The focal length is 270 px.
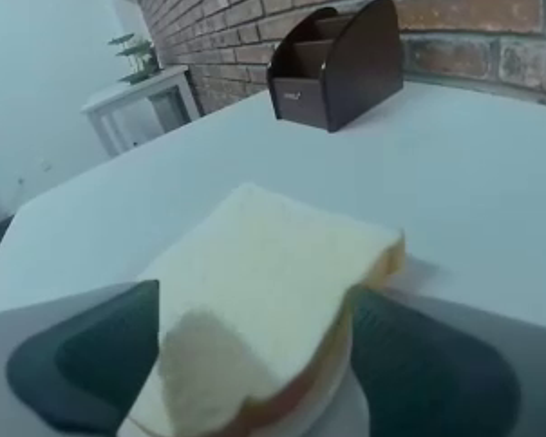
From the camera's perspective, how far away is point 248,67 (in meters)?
0.732

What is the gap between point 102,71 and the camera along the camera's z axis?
1.755 m

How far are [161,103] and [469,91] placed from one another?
7.212ft

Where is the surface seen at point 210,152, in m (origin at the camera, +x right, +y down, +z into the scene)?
(-0.078, -0.081, 0.328)

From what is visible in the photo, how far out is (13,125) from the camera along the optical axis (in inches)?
62.11

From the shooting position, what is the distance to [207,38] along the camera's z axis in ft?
2.862

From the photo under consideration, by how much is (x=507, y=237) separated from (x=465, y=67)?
0.814 feet

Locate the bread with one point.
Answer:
(263, 277)

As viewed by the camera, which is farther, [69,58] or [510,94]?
[69,58]

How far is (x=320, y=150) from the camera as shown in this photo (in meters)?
0.268

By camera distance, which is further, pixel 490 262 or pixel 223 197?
pixel 223 197

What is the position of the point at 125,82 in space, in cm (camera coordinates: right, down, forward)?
(-92.5, -82.1, 142.3)

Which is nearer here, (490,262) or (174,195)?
(490,262)

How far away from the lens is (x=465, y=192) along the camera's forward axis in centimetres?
17.7

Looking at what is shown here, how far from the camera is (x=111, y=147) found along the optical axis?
1.280 metres

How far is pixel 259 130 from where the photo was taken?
1.116 feet

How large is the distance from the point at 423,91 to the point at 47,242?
498mm

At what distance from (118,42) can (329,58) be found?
5.093 ft
